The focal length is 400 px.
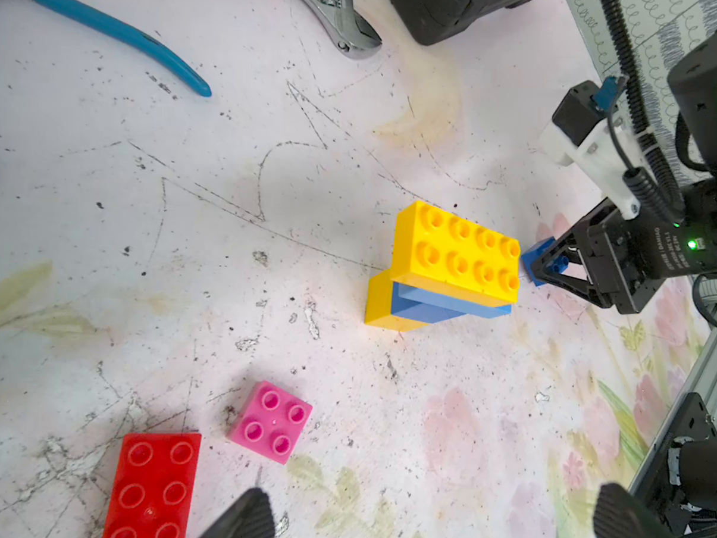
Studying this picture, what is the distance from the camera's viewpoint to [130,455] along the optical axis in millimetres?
198

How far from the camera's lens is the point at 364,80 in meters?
0.333

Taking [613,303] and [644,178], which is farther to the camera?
[613,303]

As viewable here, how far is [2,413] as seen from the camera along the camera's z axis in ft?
0.674

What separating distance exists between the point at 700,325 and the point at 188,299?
62.4cm

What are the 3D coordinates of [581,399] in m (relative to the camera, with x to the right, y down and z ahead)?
(0.217, 0.119, 0.354)

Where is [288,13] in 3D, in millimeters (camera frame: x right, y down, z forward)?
(-48, -176, 317)

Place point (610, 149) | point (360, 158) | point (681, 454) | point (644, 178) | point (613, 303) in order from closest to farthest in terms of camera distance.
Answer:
point (644, 178), point (610, 149), point (613, 303), point (360, 158), point (681, 454)

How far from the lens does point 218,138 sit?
0.273 m

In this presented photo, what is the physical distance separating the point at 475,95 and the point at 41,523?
16.18 inches

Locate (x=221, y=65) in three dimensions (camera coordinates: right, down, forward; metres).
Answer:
(-0.085, -0.123, 0.286)

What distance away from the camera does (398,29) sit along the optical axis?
0.362 meters

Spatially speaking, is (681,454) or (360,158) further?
(681,454)

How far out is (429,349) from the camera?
29.8 cm

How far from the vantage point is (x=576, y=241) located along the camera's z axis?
0.921 ft

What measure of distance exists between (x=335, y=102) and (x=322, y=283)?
13.3cm

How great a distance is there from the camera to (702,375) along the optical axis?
45.4 cm

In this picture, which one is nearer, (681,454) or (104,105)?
(104,105)

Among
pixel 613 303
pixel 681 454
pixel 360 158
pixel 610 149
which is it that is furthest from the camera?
pixel 681 454

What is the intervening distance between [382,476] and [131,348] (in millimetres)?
161

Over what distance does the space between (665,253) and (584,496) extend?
8.77 inches

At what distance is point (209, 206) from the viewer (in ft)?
0.857

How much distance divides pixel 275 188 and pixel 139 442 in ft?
0.503
